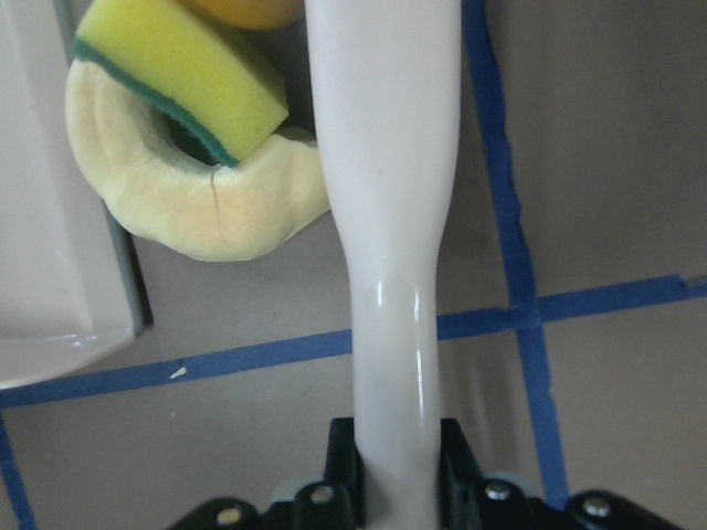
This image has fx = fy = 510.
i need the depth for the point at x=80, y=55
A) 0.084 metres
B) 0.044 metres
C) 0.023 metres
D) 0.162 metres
D
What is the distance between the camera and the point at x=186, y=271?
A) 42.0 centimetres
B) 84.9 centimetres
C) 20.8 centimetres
C
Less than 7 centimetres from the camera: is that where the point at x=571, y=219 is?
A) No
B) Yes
A
